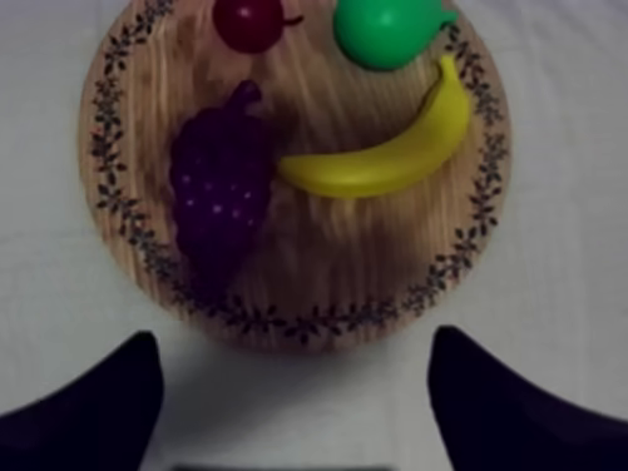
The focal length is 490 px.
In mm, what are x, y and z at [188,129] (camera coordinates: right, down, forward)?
(-74, -63, 277)

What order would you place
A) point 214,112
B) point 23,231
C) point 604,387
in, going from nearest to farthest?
point 214,112, point 23,231, point 604,387

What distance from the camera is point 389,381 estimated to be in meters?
0.328

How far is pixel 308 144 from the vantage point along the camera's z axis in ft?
1.055

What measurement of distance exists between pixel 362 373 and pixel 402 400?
0.037 metres

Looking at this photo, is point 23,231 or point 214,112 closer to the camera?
point 214,112

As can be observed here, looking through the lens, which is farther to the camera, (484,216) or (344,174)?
(484,216)

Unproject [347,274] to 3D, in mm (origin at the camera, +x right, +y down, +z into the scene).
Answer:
(22, 26, 319)

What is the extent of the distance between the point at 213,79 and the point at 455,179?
17.9 cm

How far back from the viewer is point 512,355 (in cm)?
33.8

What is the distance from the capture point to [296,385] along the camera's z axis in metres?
0.321

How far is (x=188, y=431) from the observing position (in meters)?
0.313

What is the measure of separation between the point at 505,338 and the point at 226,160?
0.773 ft

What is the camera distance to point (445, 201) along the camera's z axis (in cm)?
32.4

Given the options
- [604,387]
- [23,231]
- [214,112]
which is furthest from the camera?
[604,387]

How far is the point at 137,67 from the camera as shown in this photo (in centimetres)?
30.4

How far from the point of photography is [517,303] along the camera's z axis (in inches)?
13.31

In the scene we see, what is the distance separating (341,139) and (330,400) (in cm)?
17.8

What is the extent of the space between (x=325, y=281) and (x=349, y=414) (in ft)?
0.318

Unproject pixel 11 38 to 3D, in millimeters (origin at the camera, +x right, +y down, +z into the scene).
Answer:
(-230, -151, 298)

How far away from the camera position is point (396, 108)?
0.328 m

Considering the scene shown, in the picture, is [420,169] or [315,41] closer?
[420,169]

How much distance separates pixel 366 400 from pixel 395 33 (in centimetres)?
24.6
